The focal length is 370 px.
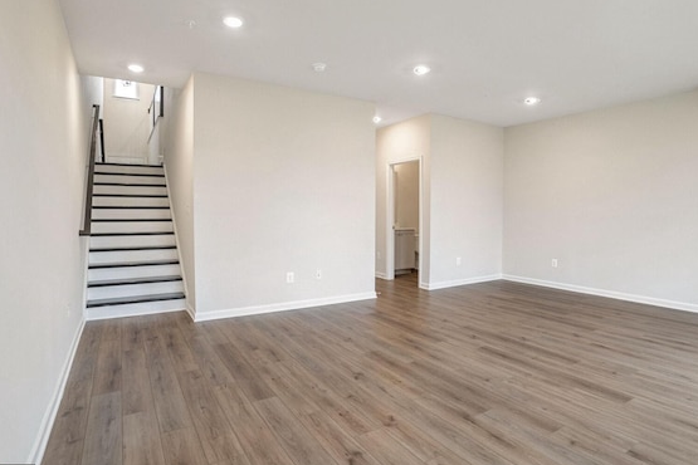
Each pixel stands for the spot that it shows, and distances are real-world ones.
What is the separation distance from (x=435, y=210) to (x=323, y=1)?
383 cm

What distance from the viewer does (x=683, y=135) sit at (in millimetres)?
4607

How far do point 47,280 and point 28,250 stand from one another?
524mm

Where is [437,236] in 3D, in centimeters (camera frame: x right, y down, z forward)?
(140, 6, 593)

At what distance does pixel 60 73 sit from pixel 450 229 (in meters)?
5.20

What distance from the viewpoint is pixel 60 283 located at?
2777 millimetres

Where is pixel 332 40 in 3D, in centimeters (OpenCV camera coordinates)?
(-14, -170, 327)

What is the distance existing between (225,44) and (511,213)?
213 inches

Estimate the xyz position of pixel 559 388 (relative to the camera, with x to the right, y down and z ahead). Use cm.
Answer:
(146, 109, 262)

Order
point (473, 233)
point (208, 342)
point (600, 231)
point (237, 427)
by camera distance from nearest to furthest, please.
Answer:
1. point (237, 427)
2. point (208, 342)
3. point (600, 231)
4. point (473, 233)

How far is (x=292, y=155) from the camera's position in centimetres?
461

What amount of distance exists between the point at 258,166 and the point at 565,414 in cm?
370

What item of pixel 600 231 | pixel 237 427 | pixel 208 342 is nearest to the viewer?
pixel 237 427

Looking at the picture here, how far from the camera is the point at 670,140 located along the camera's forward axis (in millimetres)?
4718

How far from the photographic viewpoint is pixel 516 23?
116 inches

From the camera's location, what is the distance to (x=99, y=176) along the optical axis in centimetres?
610

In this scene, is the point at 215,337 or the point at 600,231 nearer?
the point at 215,337

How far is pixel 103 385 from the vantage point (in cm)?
266

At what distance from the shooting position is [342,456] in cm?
190

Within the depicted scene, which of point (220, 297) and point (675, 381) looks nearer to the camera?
point (675, 381)

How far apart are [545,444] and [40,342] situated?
2.77 metres

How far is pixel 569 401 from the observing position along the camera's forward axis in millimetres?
2444

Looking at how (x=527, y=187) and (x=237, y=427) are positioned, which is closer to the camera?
(x=237, y=427)
